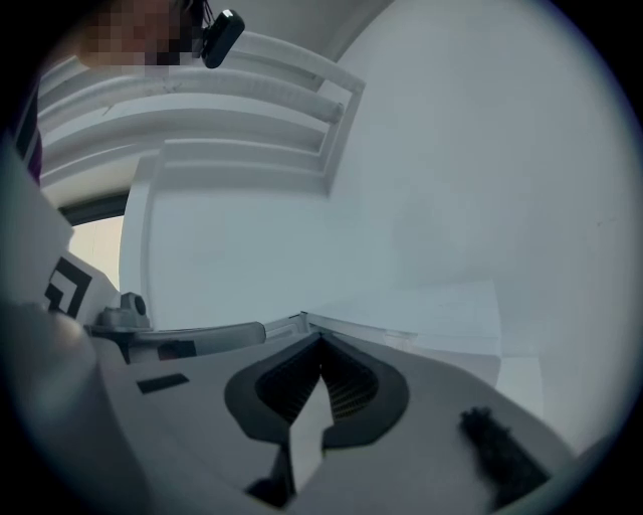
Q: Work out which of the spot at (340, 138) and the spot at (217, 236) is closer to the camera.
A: spot at (217, 236)
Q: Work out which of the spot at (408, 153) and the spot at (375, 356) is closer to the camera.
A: spot at (375, 356)
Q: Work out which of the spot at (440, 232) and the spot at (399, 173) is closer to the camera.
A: spot at (440, 232)
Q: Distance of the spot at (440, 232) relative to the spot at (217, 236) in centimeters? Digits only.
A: 80.8
